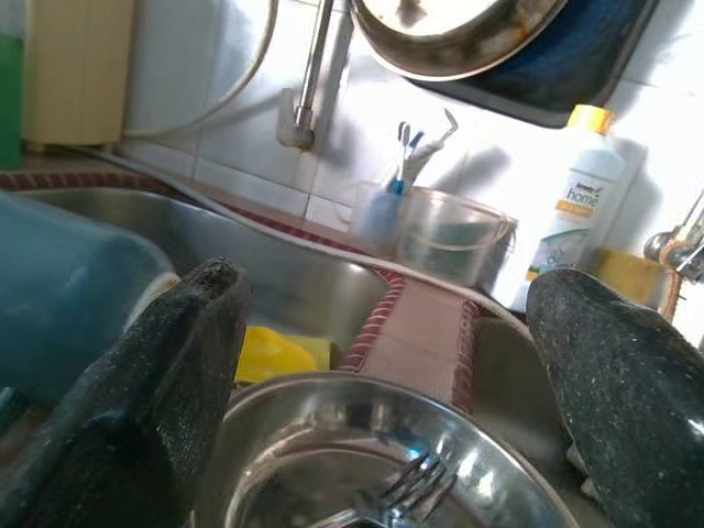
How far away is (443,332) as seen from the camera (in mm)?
387

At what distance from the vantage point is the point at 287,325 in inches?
22.79

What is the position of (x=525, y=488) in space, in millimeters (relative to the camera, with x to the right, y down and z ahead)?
(73, 98, 186)

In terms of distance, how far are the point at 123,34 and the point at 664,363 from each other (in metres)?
0.735

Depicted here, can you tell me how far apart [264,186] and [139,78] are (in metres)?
0.254

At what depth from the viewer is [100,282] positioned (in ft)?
0.526

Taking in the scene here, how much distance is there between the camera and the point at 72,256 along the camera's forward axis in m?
0.165

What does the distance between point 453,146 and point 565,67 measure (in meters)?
0.151

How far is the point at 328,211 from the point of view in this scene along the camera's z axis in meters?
0.631

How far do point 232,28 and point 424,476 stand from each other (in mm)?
622

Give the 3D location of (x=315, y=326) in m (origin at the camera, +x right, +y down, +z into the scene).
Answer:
(-0.049, 0.088, 0.569)

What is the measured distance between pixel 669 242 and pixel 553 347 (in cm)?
51.3

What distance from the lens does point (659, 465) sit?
0.063 m

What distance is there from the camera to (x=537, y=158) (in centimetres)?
49.1

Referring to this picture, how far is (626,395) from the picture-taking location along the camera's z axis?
0.069 m

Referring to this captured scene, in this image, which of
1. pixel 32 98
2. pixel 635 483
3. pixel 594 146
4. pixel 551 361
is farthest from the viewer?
pixel 32 98

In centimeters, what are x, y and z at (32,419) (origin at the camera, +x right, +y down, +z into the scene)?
(-12.0, 6.1, 16.4)

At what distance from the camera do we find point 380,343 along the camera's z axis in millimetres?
335

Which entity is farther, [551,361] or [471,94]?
[471,94]

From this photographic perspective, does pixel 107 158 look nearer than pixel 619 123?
No

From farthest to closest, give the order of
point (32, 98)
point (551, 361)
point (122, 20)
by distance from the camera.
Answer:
1. point (122, 20)
2. point (32, 98)
3. point (551, 361)

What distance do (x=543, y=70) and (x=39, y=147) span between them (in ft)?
2.002

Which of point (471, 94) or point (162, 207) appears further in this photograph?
point (162, 207)
